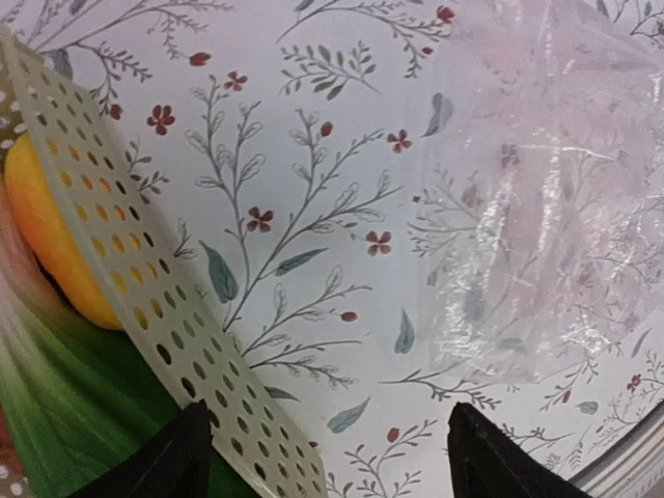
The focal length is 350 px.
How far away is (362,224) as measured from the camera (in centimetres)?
18.1

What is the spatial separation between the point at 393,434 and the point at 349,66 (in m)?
0.214

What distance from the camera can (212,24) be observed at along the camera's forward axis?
0.166 m

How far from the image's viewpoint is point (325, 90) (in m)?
0.173

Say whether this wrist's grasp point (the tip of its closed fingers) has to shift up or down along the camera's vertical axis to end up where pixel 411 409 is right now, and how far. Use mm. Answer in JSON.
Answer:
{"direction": "down", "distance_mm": 47}

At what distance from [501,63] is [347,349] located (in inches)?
7.47

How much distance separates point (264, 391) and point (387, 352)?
0.233 feet

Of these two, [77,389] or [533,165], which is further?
[533,165]

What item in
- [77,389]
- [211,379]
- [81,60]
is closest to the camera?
[77,389]

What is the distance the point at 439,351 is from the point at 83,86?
26.5 cm

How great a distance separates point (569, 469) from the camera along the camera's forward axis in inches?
8.23

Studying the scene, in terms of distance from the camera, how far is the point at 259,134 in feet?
0.570

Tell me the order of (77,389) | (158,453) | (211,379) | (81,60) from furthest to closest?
(81,60), (211,379), (77,389), (158,453)

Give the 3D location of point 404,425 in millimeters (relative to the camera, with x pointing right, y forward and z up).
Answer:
(46, 194, -111)

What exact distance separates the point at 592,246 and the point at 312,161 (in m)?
0.188

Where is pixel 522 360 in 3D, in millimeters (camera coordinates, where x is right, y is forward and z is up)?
(123, 194, -74)

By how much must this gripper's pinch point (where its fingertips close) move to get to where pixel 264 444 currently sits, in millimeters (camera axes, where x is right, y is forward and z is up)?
(-28, 41, -35)

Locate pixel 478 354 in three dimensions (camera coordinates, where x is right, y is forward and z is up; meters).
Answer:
(0.089, 0.192, -0.066)

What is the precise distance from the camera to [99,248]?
0.344ft

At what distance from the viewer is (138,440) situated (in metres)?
0.101

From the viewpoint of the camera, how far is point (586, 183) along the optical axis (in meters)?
0.185

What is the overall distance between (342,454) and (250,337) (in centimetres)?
9.6

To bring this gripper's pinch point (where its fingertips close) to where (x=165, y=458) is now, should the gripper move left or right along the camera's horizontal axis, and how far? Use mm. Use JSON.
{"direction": "left", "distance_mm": 37}

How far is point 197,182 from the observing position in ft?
0.572

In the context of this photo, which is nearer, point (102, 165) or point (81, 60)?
point (102, 165)

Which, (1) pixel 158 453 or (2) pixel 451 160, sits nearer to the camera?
(1) pixel 158 453

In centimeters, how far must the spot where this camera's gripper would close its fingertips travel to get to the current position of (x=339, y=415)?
10.9
